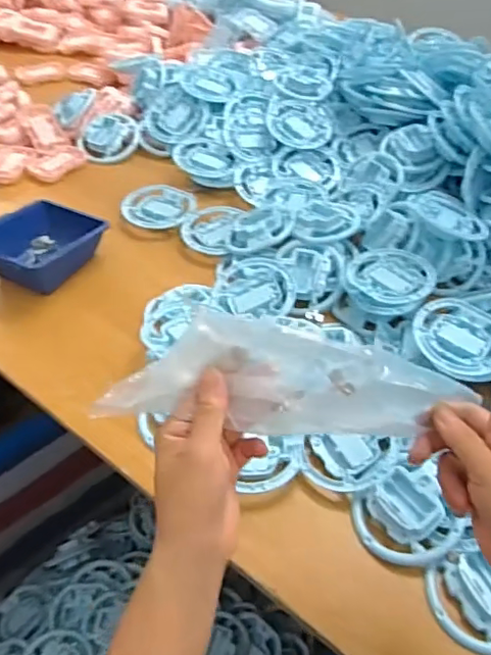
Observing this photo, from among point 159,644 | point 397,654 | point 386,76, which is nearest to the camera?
point 159,644

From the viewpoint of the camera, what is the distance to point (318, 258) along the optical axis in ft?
2.348

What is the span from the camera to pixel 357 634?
0.467 meters

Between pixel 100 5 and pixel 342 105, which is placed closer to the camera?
pixel 342 105

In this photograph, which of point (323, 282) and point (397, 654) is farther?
point (323, 282)

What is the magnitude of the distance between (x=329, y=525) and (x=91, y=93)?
834mm

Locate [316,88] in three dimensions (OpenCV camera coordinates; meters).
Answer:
(0.118, -0.391, 0.923)

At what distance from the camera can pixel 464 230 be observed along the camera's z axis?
691 mm

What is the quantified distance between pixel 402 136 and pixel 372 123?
95 mm

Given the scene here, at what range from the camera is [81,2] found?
1.321 meters

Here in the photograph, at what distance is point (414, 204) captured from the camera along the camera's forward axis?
73.2 cm

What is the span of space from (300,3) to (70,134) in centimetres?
54.5

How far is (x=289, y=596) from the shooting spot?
495mm

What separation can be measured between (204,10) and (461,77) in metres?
0.594

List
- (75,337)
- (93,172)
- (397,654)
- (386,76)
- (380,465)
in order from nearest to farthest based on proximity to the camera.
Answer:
(397,654) < (380,465) < (75,337) < (386,76) < (93,172)

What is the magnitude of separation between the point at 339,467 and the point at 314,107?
0.622 meters

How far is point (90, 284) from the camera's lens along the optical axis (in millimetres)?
767

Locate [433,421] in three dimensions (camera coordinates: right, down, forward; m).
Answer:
(0.133, 0.066, 0.393)

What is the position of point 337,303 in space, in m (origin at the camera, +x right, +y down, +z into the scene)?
(0.117, -0.031, 0.714)

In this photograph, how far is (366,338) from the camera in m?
0.678

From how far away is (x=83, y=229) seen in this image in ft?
2.554

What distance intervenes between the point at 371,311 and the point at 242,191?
310 millimetres

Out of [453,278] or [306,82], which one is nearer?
[453,278]
